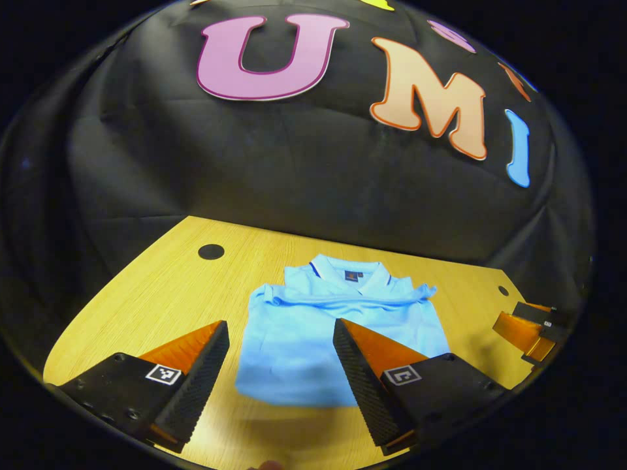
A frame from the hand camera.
the surface at column 217, row 205 distance to camera ... 44.1 cm
the surface at column 195, row 351 or the surface at column 235, row 248 farther away ... the surface at column 235, row 248
the surface at column 332, row 381 camera distance ... 17.5 cm
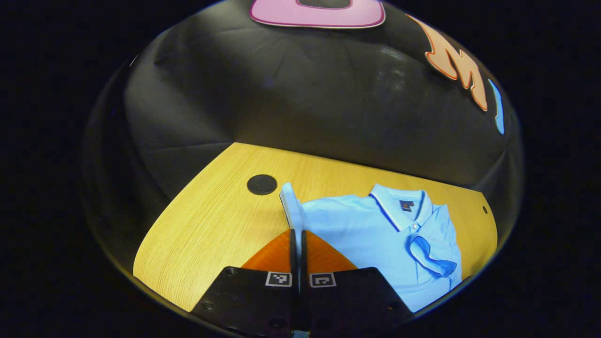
the surface at column 214, row 128 distance to camera ... 29.4 cm
the surface at column 275, row 206 or the surface at column 282, row 271 farther away ... the surface at column 275, row 206
the surface at column 377, row 135 camera distance ... 25.9 cm
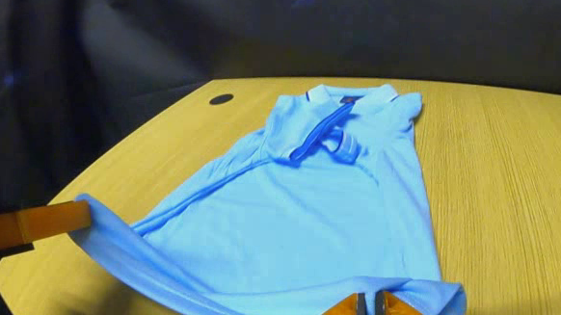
the surface at column 415, row 224 distance to camera ... 24.2 cm
the surface at column 418, row 110 or the surface at column 339, row 26 farther away ... the surface at column 339, row 26
the surface at column 250, row 148 camera distance ... 41.6 cm
